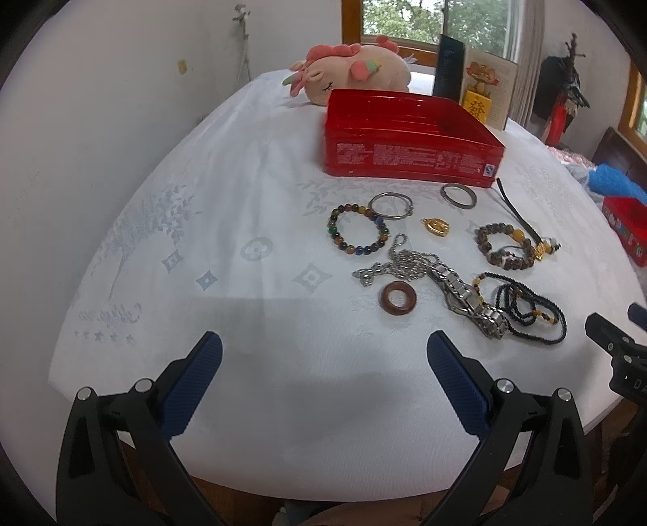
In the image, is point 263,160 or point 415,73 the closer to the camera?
point 263,160

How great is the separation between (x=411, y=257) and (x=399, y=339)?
82mm

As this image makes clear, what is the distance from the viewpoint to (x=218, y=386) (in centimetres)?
16.3

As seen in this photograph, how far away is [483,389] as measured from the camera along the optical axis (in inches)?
2.41

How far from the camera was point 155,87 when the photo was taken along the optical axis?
81.2 centimetres

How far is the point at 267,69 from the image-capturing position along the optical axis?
1.39 meters

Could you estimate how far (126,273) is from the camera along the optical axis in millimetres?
237

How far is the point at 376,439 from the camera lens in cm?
13.5

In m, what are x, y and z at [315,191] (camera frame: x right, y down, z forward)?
(-0.011, -0.090, 0.291)

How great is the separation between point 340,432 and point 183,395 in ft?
0.38

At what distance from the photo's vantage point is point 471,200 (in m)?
0.27

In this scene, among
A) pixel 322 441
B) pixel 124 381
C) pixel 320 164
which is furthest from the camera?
pixel 320 164

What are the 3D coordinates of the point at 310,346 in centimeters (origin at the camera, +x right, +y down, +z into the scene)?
(-1.1, 6.1, 18.1)

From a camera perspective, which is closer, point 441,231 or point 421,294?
point 421,294

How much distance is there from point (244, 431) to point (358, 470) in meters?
0.08

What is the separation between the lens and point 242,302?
20.7 cm

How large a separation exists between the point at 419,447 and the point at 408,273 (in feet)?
0.48

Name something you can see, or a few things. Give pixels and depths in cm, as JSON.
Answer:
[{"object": "open red tin", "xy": [408, 141], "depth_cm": 25.9}, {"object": "bench", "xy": [250, 169], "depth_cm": 34.0}]
